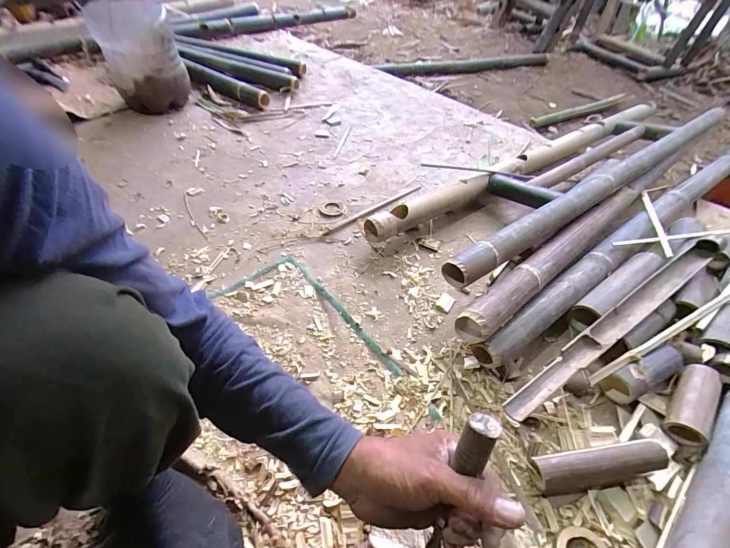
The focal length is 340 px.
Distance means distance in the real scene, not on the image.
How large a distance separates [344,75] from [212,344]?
4.686ft

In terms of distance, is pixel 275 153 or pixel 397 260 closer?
pixel 397 260

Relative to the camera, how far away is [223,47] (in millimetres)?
1484

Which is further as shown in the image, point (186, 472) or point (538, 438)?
point (538, 438)

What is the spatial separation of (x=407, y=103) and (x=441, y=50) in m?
1.14

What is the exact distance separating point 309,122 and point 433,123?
458 mm

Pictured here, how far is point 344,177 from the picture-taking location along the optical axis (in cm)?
101.3

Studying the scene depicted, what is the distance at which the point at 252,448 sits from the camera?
52.4 cm

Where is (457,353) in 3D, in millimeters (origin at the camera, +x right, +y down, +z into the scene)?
(179, 154, 647)

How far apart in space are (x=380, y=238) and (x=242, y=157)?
1.857 ft

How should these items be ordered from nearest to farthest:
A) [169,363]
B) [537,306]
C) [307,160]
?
[169,363], [537,306], [307,160]

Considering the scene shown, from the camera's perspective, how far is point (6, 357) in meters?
0.14

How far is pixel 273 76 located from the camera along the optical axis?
1.28 m

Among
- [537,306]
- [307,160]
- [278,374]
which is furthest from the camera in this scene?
[307,160]

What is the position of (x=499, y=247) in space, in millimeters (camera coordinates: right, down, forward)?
(260, -52, 650)

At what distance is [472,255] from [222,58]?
1440 millimetres

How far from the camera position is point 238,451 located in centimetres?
52.2

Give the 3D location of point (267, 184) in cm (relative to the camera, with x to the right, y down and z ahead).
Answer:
(-27.9, -25.8, 96.3)

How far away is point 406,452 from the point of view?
11.00 inches

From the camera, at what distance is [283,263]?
2.526 ft

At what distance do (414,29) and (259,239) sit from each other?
2150mm

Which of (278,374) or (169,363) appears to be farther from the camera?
(278,374)

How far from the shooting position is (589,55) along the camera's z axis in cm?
216.7
